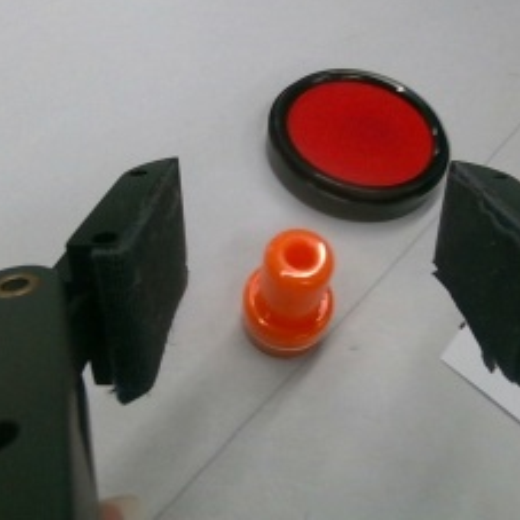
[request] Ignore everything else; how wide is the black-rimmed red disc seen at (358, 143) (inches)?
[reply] 2.6 in
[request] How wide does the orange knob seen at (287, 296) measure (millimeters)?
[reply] 24 mm
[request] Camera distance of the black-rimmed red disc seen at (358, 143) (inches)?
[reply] 7.1 in
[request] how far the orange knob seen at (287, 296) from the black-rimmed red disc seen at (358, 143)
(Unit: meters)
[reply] 0.080 m
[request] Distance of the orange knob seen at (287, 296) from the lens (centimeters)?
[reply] 12.4 cm
